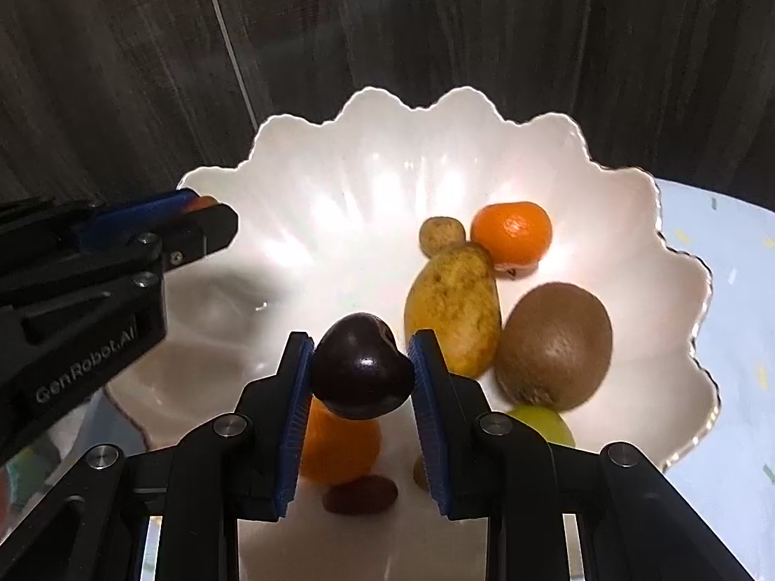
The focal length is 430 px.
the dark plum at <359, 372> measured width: 25 mm.
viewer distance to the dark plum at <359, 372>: 105 mm.
